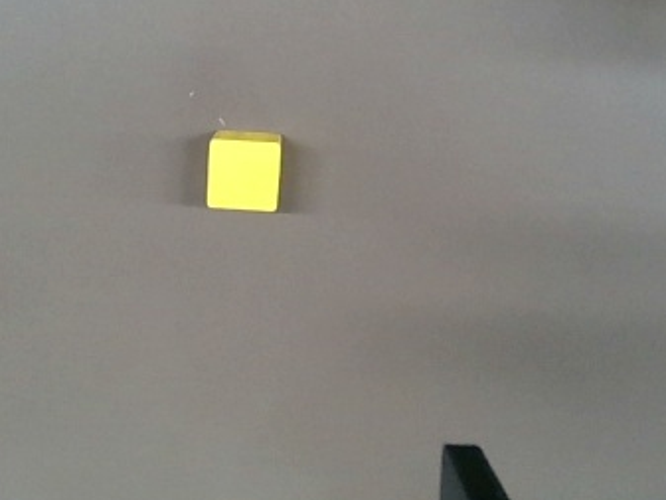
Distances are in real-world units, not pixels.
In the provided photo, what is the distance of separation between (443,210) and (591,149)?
0.12 metres

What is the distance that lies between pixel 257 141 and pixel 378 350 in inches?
8.06

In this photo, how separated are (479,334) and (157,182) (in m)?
0.28

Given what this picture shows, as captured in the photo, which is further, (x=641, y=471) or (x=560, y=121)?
(x=641, y=471)

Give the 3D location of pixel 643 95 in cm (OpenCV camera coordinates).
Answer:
(23.0, -11.5, 57.7)

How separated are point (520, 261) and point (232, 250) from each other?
0.737 ft

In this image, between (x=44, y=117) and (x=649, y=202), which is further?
(x=649, y=202)

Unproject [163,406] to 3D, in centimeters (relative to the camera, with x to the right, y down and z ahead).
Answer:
(-14.0, 12.7, 63.1)

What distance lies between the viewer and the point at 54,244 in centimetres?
58.7

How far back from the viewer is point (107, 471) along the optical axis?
646 millimetres

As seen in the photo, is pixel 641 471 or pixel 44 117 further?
pixel 641 471

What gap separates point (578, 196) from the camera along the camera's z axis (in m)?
0.60

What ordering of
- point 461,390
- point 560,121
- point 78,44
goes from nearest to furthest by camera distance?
point 78,44, point 560,121, point 461,390

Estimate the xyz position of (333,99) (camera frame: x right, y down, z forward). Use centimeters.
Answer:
(0.0, -11.2, 56.6)

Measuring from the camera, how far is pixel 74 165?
0.57 m

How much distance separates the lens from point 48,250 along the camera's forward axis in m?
0.59

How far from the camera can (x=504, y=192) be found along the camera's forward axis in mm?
594

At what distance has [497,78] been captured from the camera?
568mm

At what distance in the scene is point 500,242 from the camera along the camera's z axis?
0.60 meters

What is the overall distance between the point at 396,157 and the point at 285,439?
9.87 inches

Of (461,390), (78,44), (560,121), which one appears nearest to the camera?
(78,44)

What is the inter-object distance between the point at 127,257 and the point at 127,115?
11.2 centimetres

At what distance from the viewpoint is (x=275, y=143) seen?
0.53 metres
